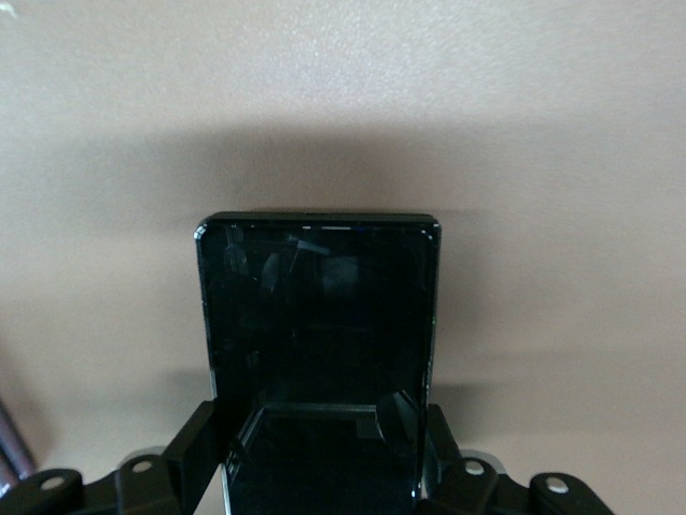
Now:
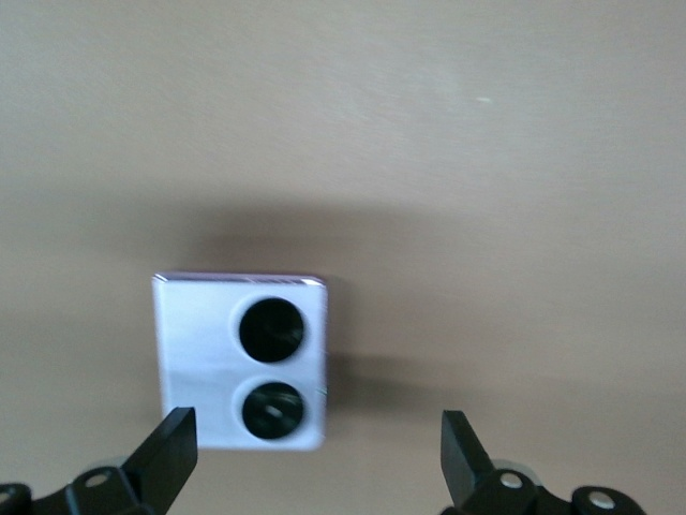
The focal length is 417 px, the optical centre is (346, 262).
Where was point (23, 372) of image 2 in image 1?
out of view
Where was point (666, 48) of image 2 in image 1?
out of view
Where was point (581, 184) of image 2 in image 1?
[200, 103]
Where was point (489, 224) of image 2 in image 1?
[102, 194]
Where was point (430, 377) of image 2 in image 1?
[128, 400]
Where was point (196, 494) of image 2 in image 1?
out of view
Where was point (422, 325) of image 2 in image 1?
[87, 341]
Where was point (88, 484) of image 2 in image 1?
on the gripper
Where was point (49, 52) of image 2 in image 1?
out of view
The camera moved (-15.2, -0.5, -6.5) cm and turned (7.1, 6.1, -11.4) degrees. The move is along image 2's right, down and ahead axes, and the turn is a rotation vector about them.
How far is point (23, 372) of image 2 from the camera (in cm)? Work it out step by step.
Match in image 1: out of view, so can't triangulate
Estimated depth ≈ 20.5 cm
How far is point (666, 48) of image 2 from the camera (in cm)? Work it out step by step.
Match in image 1: out of view, so can't triangulate
Estimated depth ≈ 17.3 cm
